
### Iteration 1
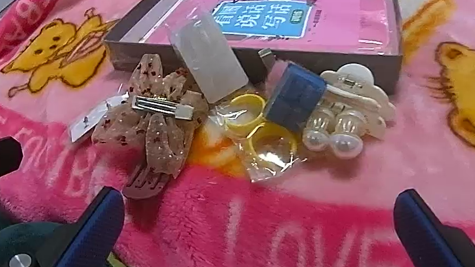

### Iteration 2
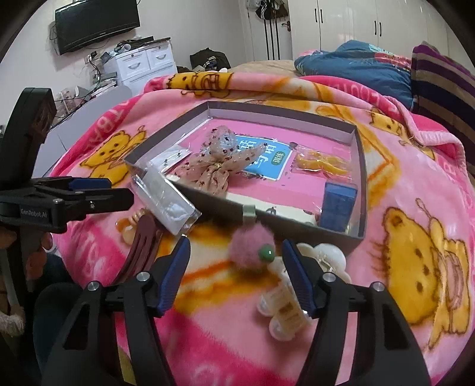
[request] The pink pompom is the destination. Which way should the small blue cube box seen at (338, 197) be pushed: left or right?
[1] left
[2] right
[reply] [1]
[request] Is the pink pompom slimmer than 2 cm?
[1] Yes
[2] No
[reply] [2]
